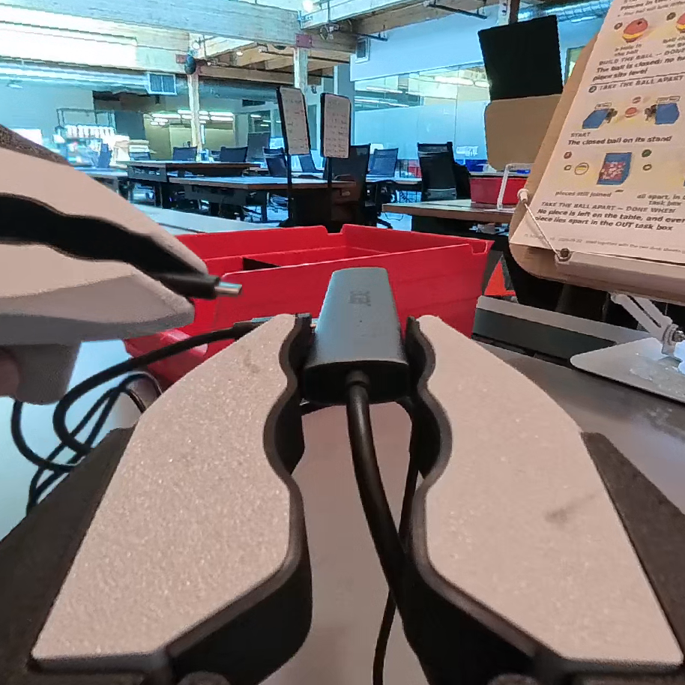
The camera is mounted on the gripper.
point x=314, y=680 depth from viewpoint = 8.0in
depth reading for the hub located at x=358, y=303 = 6.0in
line length the hub located at x=358, y=303 to point x=97, y=653 = 4.1in
direct distance point x=314, y=680–point x=279, y=548 = 6.2in
